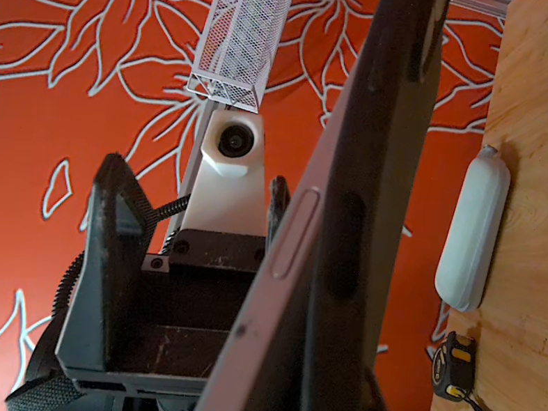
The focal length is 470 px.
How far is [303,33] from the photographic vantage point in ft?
2.562

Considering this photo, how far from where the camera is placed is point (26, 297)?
789 millimetres

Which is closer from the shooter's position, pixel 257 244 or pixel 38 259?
pixel 257 244

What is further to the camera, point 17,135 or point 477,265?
point 17,135

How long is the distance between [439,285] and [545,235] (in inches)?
6.99

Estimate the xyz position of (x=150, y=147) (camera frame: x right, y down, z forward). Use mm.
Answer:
(-195, -93, 786)

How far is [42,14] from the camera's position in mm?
805

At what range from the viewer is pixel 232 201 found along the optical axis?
271 mm

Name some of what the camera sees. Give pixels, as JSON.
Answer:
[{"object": "dark case", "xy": [374, 169]}]

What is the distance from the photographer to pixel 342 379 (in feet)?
0.227

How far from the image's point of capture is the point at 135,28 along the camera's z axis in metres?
0.796

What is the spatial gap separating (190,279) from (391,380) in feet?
1.964

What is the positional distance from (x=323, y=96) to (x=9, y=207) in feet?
1.698

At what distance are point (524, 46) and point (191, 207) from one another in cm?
55.0

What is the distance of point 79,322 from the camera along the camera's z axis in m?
0.217

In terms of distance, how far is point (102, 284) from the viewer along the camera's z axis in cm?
20.9

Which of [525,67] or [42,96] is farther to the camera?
[42,96]

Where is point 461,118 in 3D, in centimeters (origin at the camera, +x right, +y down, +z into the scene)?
(32.0, -13.9, 75.2)
